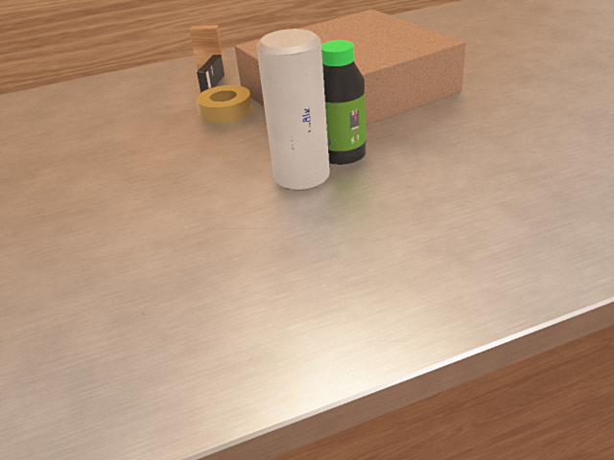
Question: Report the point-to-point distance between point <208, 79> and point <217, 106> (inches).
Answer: 3.6

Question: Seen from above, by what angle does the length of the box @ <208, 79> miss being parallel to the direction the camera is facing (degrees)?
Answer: 16

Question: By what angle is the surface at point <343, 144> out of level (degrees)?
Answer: 90

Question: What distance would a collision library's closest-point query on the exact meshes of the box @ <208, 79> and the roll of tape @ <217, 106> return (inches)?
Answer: 1.1

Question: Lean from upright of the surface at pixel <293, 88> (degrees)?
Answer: 0

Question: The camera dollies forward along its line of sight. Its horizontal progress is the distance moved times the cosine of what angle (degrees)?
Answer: 36

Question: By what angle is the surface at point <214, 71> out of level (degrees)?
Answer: 89

